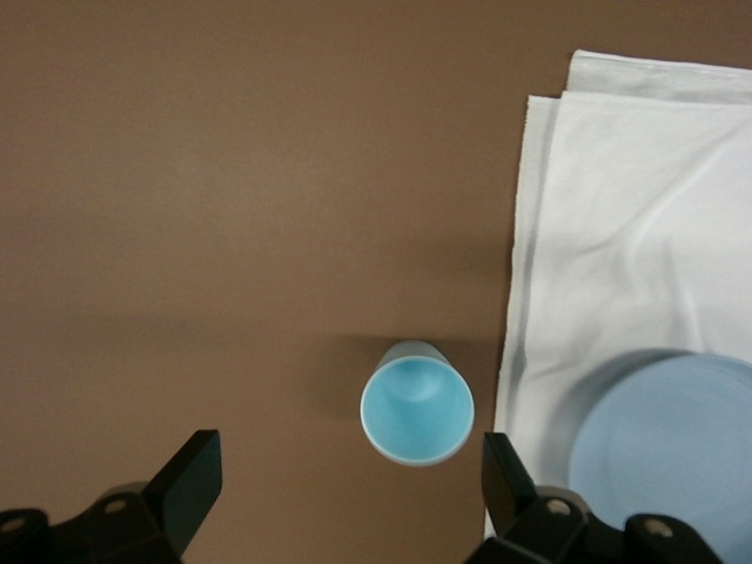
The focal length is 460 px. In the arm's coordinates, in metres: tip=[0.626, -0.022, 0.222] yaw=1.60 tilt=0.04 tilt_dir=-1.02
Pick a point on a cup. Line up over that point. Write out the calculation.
Cup: pixel (416, 402)
Spot straight below the gripper: (376, 333)
Error right in the image: about 0.033 m
Error up in the image: about -0.059 m
Image right, in the arm's axes = (cos(yaw), sin(yaw)) = (cos(1.60), sin(1.60)) = (-0.029, 1.000)
Image up, in the arm's axes = (-sin(yaw), cos(yaw)) = (-1.000, -0.029)
Move = error right * image right + error up * image up = 0.033 * (-0.029, 1.000) + (-0.059) * (-1.000, -0.029) = (0.058, 0.035) m
Goal = tip + move = (0.626, -0.022) + (0.058, 0.035) = (0.684, 0.013) m
Length of the move = sqrt(0.058^2 + 0.035^2) = 0.068 m
Already lined up (within 0.02 m)? 0.068 >= 0.02, so no
